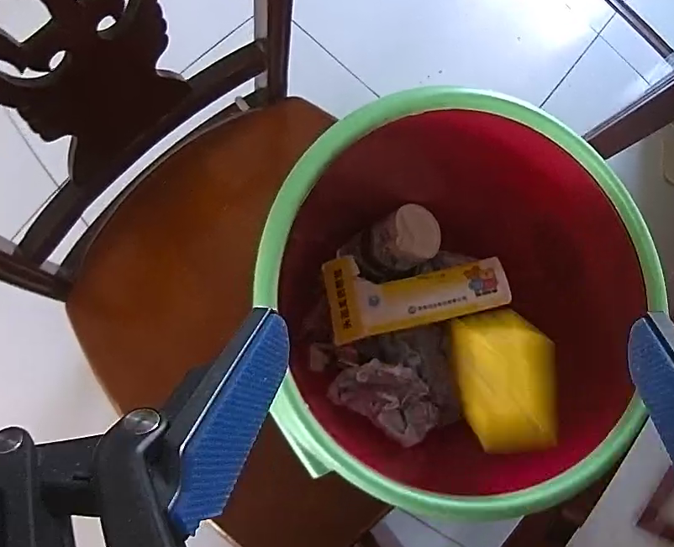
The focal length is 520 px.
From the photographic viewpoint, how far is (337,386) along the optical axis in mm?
427

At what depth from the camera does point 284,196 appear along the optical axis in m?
0.256

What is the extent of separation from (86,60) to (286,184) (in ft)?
0.622

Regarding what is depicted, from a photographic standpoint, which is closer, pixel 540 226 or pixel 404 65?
pixel 540 226

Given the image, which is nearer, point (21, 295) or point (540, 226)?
point (540, 226)

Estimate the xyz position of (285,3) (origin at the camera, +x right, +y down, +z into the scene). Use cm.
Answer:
(-5.2, -22.2, 39.3)

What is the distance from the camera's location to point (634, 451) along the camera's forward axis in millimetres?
213

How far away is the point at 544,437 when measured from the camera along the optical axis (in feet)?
0.974

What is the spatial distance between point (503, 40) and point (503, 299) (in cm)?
90.0

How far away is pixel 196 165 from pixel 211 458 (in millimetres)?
472

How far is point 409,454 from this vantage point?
14.32 inches

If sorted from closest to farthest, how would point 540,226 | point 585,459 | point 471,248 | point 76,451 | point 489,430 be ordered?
point 76,451 < point 585,459 < point 489,430 < point 540,226 < point 471,248

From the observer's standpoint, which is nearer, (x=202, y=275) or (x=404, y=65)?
(x=202, y=275)

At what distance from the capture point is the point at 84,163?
1.299 feet

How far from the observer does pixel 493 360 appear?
1.069 feet

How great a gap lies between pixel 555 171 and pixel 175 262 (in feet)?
1.207

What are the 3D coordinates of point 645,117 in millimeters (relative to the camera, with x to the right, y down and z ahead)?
(535, -262, 753)

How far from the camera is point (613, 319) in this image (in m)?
0.306

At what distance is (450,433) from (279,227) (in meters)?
0.238

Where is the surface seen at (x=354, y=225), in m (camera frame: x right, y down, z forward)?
(0.015, -0.041, 0.445)

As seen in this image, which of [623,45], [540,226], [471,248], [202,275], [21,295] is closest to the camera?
[540,226]

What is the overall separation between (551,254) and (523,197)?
54 mm

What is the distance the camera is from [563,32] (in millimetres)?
1080
